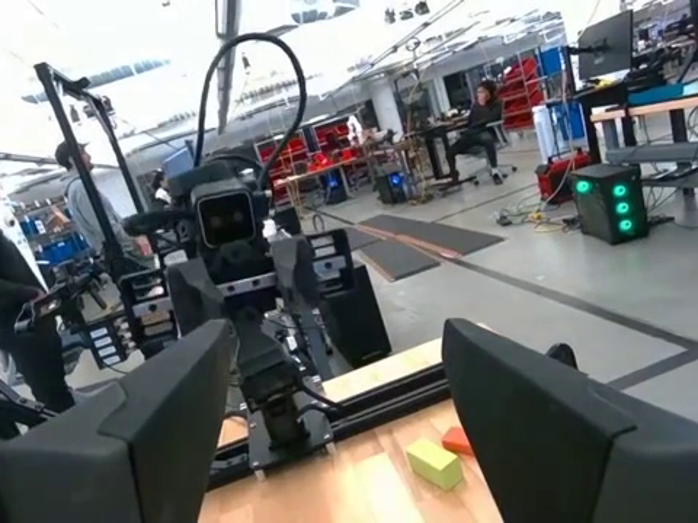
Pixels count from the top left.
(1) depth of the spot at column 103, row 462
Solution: 4.7 centimeters
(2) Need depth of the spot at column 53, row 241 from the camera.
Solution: 441.6 centimeters
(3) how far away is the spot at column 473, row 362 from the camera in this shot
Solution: 9.5 centimeters
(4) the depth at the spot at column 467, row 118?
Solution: 573.1 centimeters
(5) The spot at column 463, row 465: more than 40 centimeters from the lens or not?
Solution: yes
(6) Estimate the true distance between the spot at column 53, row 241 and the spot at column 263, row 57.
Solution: 294.1 centimeters
